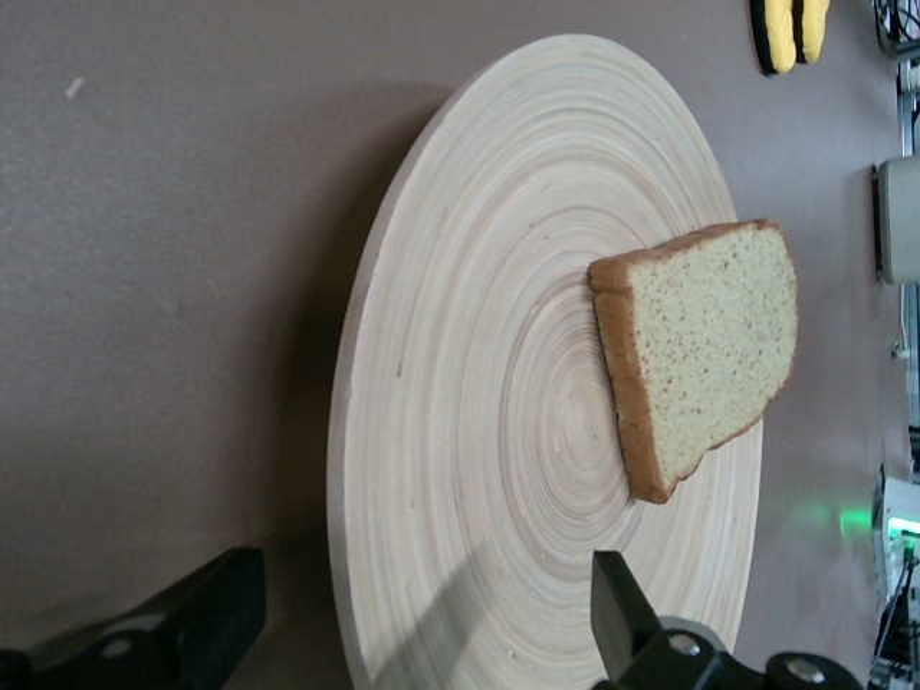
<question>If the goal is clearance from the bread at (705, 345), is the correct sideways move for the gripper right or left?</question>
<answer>left</answer>
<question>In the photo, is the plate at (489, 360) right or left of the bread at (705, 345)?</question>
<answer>left</answer>
